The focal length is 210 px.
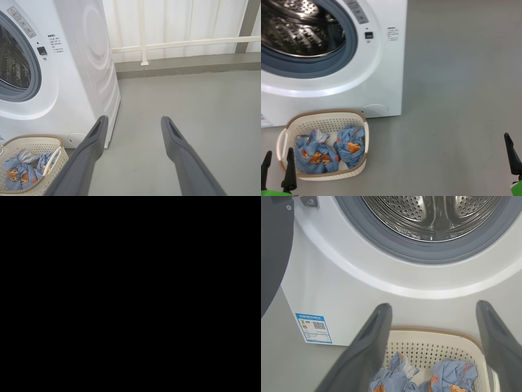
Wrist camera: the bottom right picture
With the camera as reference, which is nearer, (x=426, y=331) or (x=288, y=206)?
(x=288, y=206)

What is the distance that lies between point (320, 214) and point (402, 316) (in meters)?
0.262

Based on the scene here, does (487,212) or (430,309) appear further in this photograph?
(430,309)

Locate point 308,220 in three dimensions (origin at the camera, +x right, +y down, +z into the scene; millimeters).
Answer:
(-139, -125, 385)

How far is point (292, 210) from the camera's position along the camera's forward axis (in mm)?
335

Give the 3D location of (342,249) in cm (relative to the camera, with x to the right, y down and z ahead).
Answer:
(-8.9, -8.3, 41.8)

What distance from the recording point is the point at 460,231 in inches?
15.24

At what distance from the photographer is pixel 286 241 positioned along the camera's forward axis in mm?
343

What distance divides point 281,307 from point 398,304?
44.6 cm

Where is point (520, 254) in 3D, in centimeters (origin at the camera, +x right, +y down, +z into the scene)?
(23.9, -7.1, 35.4)

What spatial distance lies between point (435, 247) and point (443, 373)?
10.23 inches

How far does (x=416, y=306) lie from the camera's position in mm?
469

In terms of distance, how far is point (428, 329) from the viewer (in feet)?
1.625

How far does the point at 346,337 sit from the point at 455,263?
1.085ft

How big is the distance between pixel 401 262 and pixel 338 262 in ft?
0.378

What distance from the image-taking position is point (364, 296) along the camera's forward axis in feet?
1.540

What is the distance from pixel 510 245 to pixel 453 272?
12.2cm

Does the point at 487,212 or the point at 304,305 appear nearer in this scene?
the point at 487,212

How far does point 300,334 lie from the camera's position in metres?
0.662

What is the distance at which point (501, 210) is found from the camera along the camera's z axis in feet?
1.051

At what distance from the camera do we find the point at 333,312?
1.699ft
